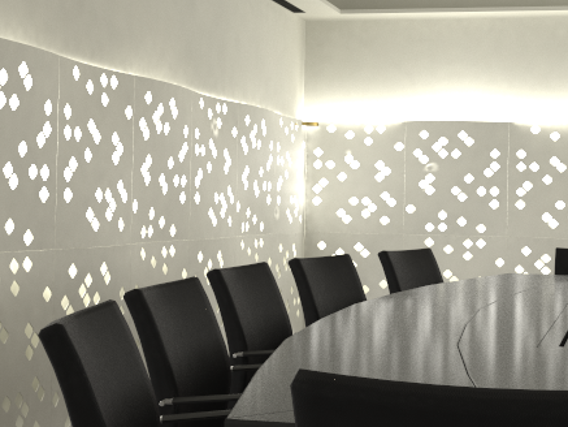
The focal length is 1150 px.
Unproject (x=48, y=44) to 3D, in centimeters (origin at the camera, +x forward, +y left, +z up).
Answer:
(400, 80, 57)

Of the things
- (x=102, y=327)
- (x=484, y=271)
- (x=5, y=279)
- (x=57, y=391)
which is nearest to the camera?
(x=102, y=327)

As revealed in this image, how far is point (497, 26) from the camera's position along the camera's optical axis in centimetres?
659

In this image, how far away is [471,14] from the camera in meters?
6.51

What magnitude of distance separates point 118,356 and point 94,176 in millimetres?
2300

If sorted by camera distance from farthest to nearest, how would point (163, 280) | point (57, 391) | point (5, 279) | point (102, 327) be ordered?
point (163, 280)
point (57, 391)
point (5, 279)
point (102, 327)

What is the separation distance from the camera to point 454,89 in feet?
21.9

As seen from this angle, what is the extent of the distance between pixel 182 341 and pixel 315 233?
14.1ft

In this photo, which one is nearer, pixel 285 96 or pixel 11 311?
pixel 11 311

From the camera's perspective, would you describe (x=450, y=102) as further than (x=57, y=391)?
Yes

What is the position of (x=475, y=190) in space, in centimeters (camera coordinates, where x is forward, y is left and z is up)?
(650, -109, 13)

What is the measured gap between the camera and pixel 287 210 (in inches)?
263

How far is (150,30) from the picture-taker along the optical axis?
4786 mm

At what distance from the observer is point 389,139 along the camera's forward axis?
665 cm

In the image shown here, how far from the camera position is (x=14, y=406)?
371 cm

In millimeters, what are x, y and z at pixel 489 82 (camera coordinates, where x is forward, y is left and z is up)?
(6605, -1191, 759)

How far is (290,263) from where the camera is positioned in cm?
365

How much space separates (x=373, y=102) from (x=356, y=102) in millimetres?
103

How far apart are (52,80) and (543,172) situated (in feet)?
11.0

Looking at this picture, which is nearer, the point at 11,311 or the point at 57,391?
the point at 11,311

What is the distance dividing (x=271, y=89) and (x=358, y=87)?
728 mm

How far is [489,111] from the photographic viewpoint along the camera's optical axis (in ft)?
21.7

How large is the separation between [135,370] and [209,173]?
10.9ft
